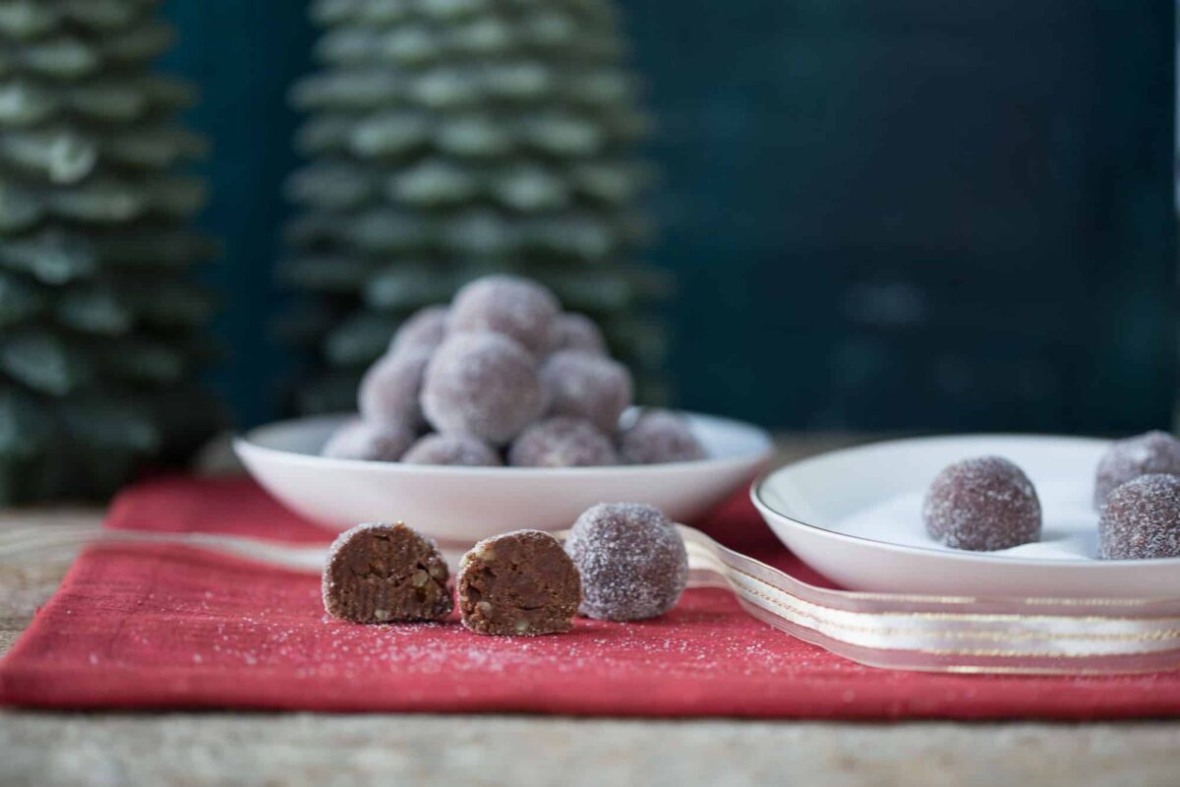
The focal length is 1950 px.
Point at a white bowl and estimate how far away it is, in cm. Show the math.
Pixel: (489, 489)
Endpoints: (262, 484), (762, 465)
Apparent size = √((762 - 262)² + (484 - 465)²) = 500 px
True size ≈ 13.0 cm
Depth = focal length × true size / apparent size = 1950 × 13.0 / 500 = 50.7 cm
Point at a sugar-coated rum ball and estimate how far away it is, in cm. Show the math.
Pixel: (626, 561)
Endpoints: (592, 508), (661, 614)
Apparent size = √((661 - 592)² + (614 - 508)²) = 126 px
True size ≈ 2.9 cm
Depth = focal length × true size / apparent size = 1950 × 2.9 / 126 = 44.9 cm
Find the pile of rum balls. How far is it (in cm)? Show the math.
Pixel: (502, 392)
Endpoints: (361, 382), (686, 424)
Apparent size = √((686 - 361)² + (424 - 382)²) = 328 px
True size ≈ 9.0 cm
Depth = focal length × true size / apparent size = 1950 × 9.0 / 328 = 53.5 cm
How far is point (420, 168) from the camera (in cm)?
66.4
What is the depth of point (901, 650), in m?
0.418
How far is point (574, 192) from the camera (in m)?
0.680
